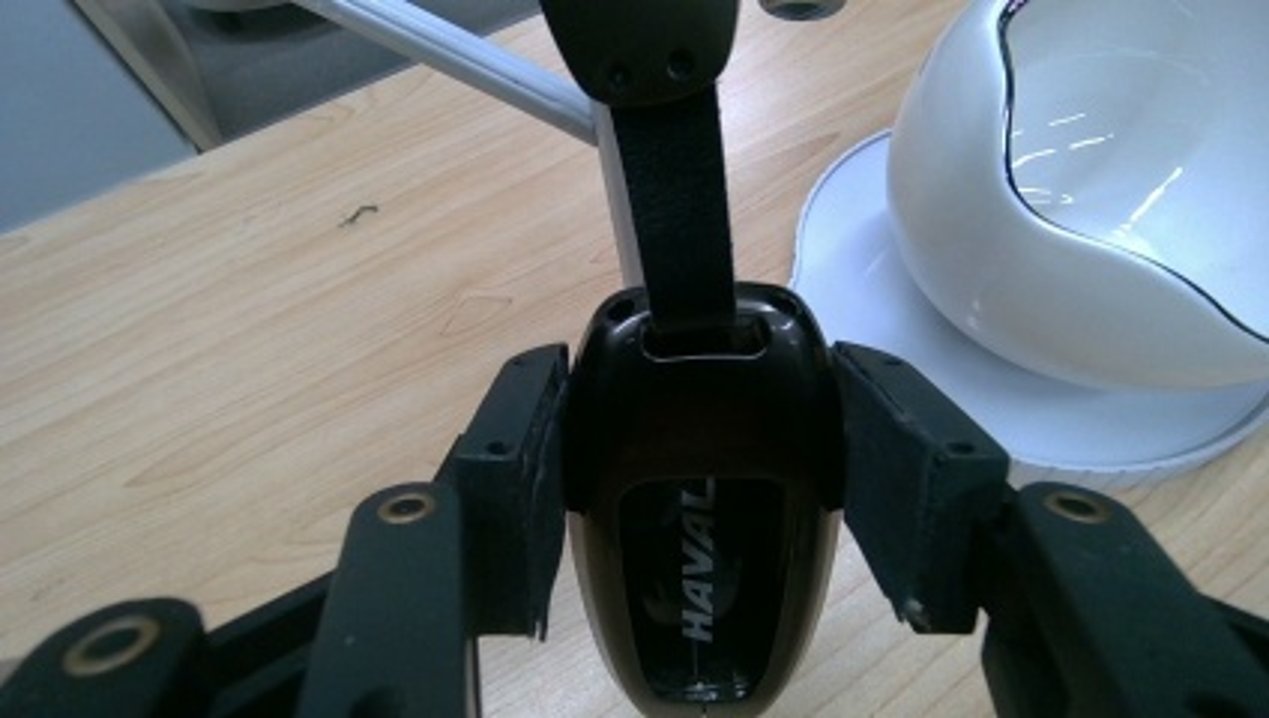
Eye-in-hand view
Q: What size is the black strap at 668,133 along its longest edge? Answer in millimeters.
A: The maximum extent of the black strap at 668,133 is roughly 30 mm.
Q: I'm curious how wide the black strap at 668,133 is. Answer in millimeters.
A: The breadth of the black strap at 668,133 is about 12 mm.
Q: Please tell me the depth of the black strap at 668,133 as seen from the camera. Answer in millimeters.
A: The black strap at 668,133 appears at a camera distance of 76 mm.
